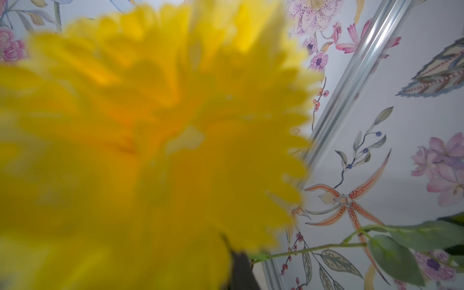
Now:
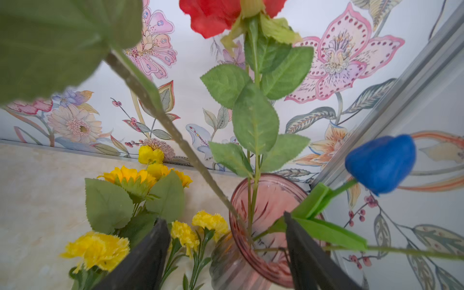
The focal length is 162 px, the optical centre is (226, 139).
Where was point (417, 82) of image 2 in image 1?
[310, 154]
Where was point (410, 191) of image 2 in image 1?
[317, 226]
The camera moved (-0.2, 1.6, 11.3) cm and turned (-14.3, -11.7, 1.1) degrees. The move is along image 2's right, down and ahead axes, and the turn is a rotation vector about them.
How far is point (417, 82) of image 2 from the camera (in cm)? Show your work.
Same point in image 1: (310, 154)
Lens distortion: small
Without the rotation = (310, 154) rotated by (14.3, 11.7, -1.1) degrees = (359, 110)
Disparity in x = 359 - 417 = -58 px
Pixels from centre = 359 - 226 = 133 px
Depth = (focal length * move right - pixels from centre * move ahead) / disparity = (162 * (-0.2) - 133 * 11.3) / (-58) = (-32.4 - 1502.9) / (-58) = -1535.3 / (-58) = 26.5 cm
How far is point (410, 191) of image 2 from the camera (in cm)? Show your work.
Same point in image 1: (317, 226)
Lens distortion: small, but non-square pixels can throw off triangulation
Depth by eye ≈ 27.9 cm
